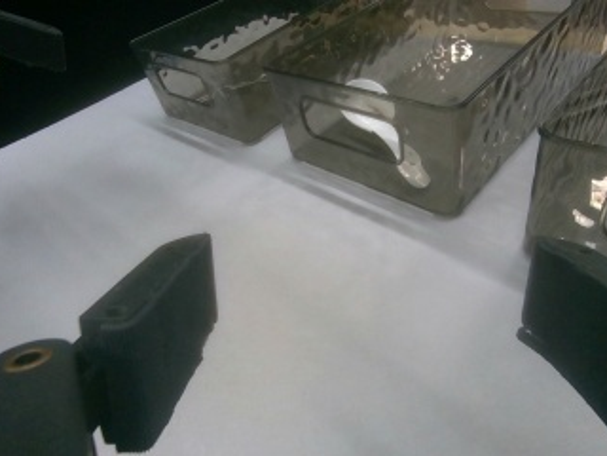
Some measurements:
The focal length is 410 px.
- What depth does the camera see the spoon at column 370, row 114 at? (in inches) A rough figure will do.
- about 9 in
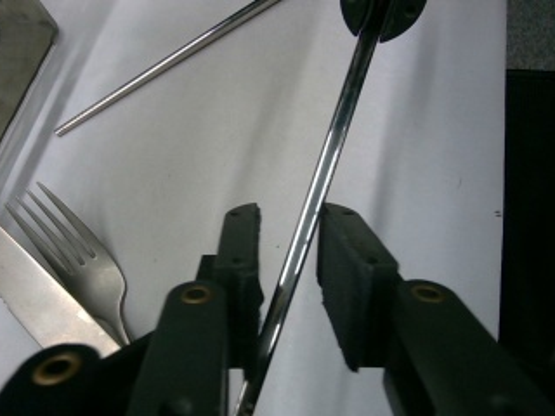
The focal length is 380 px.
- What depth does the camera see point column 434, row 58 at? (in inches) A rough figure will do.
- about 8 in
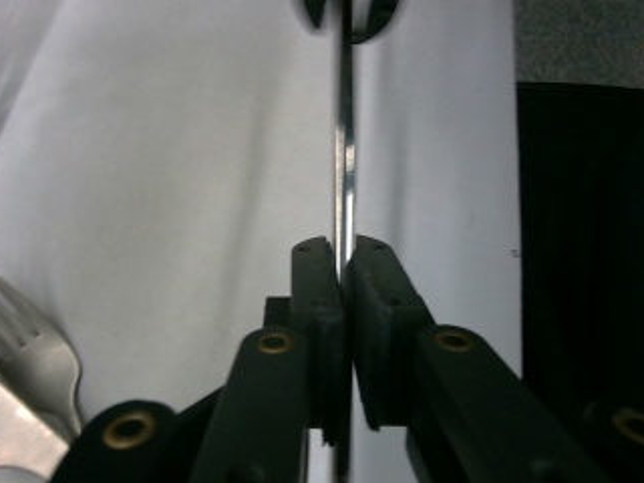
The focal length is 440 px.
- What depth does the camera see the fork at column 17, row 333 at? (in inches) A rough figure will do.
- about 6 in
